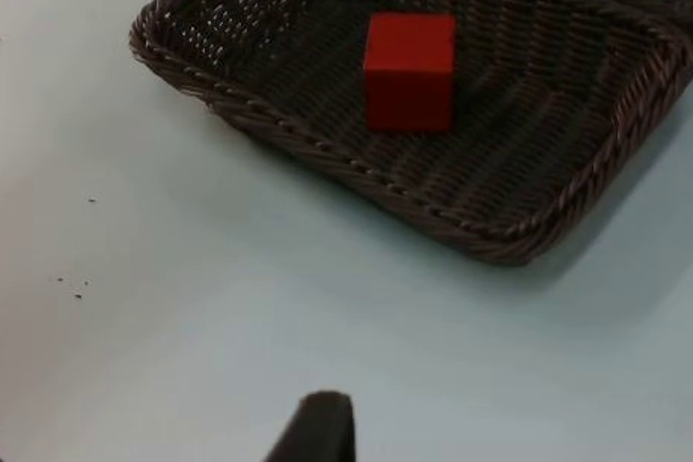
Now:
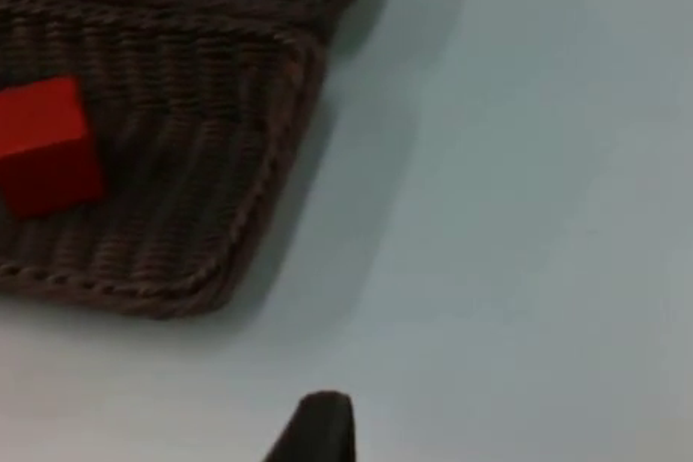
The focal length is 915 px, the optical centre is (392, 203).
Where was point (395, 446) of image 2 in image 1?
[652, 453]
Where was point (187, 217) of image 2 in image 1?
[512, 174]
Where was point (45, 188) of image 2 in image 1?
[400, 110]
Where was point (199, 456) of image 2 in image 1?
[465, 390]
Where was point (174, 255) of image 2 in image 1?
[491, 203]
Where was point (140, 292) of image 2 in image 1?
[462, 224]
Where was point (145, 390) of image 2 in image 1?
[433, 314]
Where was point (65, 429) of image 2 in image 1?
[357, 322]
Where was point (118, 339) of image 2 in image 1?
[421, 261]
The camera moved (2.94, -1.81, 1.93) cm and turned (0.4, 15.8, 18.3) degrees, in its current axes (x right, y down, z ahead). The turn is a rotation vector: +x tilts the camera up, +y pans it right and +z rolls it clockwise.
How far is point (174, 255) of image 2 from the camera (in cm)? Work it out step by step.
Same point in image 1: (491, 203)
Lens distortion: small
Corrected for the turn = (491, 203) rotated by (-0.4, -15.8, -18.3) degrees = (237, 218)
Disparity in x = 237 - 174 = 63 px
Pixels from centre = 237 - 392 = -155 px
Depth = (focal length * move right - pixels from centre * move ahead) / disparity = (915 * 2.94 - (-155) * 1.93) / 63 = (2690.1 - (-299.15)) / 63 = 2989.25 / 63 = 47.4 cm
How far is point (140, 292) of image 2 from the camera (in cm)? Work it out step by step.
Same point in image 1: (462, 224)
Lens distortion: small
Corrected for the turn = (462, 224) rotated by (-0.4, -15.8, -18.3) degrees = (216, 248)
Disparity in x = 216 - 140 = 76 px
Pixels from centre = 216 - 392 = -176 px
Depth = (focal length * move right - pixels from centre * move ahead) / disparity = (915 * 2.94 - (-176) * 1.93) / 76 = (2690.1 - (-339.68)) / 76 = 3029.78 / 76 = 39.9 cm
